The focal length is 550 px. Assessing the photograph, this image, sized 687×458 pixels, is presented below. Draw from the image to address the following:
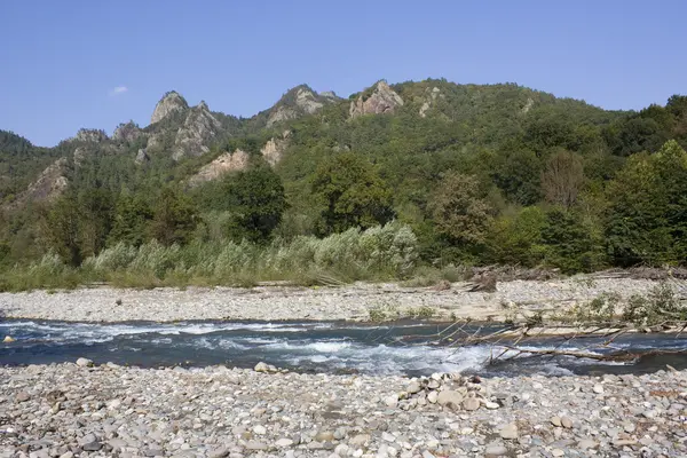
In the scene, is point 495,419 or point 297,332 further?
point 297,332

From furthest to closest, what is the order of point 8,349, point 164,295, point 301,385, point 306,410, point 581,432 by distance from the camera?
point 164,295 > point 8,349 > point 301,385 > point 306,410 > point 581,432

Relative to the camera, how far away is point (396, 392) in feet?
32.7

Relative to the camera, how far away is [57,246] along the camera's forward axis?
46719 mm

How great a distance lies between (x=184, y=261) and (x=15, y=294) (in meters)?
10.4

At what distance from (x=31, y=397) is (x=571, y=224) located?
92.3ft

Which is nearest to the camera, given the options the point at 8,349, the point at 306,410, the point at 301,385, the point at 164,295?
the point at 306,410

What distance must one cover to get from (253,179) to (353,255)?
14992mm

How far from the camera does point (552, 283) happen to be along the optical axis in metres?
26.4

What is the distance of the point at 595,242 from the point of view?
3045 cm

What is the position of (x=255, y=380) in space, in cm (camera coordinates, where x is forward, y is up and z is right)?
(1159, -322, -186)

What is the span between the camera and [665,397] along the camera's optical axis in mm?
9117

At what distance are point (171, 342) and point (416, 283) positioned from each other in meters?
14.2

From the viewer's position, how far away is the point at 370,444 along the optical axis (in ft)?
25.1

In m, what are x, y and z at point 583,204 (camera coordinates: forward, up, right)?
(40.16, 1.81, 17.66)

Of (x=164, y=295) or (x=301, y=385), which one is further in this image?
(x=164, y=295)

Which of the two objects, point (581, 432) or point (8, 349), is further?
point (8, 349)

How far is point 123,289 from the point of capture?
110ft

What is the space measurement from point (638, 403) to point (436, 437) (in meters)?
3.65

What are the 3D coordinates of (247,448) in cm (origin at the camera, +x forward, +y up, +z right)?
(770, -309, -135)

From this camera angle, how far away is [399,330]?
60.6 ft

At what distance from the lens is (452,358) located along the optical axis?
13.7 m

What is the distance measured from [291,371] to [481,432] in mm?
6019
